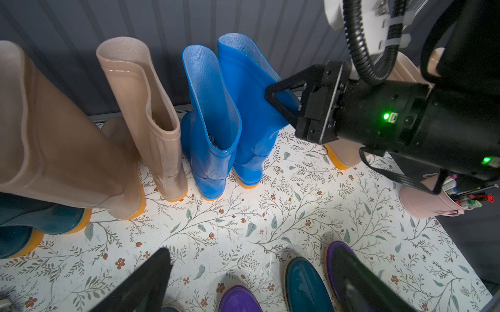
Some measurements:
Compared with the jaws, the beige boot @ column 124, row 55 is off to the left.
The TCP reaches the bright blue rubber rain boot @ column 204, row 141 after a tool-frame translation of 52 mm left, 11 mm up and 124 mm forward.
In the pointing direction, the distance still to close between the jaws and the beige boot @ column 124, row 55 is 184 mm.
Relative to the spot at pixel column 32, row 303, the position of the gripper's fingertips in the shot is higher.
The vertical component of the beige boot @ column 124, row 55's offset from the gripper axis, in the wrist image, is 94 mm up.
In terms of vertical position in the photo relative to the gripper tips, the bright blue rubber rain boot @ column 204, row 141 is further up.
